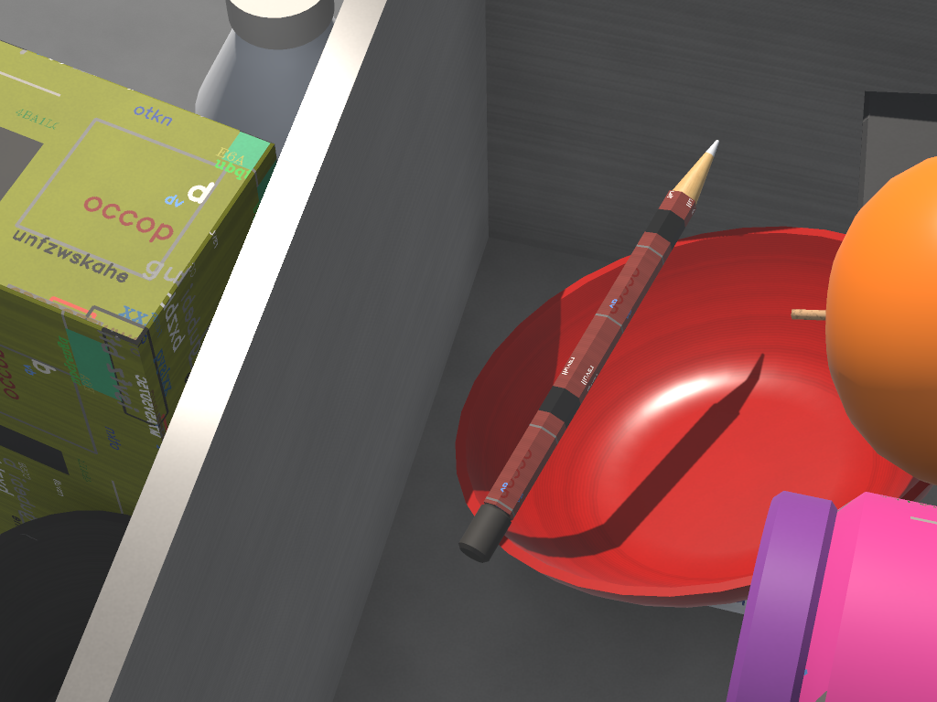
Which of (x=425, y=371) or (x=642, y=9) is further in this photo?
(x=425, y=371)

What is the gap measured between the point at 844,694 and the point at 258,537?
0.156 metres

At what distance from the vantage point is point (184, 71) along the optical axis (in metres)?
1.239

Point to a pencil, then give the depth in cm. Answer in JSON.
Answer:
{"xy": [584, 365], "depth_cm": 58.3}

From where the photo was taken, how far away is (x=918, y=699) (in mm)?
448

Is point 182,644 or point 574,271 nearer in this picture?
point 182,644

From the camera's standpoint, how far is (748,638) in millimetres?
459

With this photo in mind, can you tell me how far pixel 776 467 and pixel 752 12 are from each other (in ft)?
0.452

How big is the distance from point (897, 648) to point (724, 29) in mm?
257

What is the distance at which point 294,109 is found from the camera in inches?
24.39

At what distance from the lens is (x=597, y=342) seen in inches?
23.05

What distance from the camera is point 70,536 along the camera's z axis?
0.633 m

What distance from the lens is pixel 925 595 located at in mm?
457

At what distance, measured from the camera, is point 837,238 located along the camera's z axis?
2.050ft

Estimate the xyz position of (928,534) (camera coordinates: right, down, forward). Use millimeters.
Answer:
(99, 39, 471)

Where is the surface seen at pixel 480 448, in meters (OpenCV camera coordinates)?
(0.003, 0.027, 0.609)

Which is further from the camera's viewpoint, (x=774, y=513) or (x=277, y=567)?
(x=277, y=567)

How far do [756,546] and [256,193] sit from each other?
163mm
